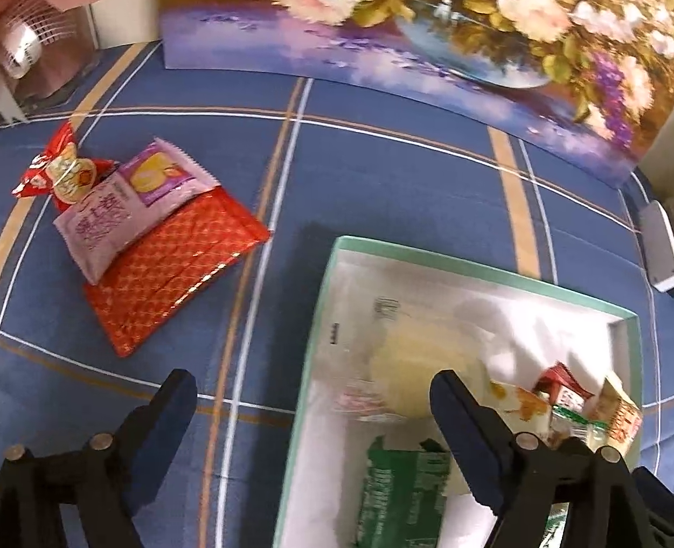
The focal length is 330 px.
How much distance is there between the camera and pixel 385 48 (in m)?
0.254

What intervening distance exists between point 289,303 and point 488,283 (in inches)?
5.23

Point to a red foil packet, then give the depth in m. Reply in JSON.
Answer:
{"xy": [175, 272], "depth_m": 0.181}

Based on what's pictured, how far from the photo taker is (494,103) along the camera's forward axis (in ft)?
0.929

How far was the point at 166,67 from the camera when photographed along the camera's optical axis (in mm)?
269

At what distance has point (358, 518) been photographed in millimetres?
149

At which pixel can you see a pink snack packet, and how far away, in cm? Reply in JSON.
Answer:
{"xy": [124, 210], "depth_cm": 16.6}

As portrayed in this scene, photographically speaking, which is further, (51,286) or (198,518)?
(51,286)

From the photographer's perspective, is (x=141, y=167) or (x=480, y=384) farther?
(x=141, y=167)

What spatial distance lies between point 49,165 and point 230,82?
18.7 cm

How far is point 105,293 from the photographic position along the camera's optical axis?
0.169 meters

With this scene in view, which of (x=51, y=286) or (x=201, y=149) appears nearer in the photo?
(x=51, y=286)

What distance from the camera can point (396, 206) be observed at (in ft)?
0.778

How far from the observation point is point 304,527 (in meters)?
0.143

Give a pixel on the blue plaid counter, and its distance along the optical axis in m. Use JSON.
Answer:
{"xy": [366, 194], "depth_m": 0.236}

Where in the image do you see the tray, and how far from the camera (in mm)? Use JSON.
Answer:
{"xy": [312, 345], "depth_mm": 160}

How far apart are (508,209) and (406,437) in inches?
8.19

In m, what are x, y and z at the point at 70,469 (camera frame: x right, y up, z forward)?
(-0.061, -0.046, 0.048)

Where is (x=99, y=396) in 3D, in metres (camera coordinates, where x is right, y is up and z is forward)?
(-0.141, -0.074, 0.151)

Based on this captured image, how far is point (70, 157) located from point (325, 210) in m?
0.184

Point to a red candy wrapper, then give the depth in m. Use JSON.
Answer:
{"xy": [62, 173], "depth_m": 0.155}

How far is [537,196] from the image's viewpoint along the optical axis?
0.276 meters
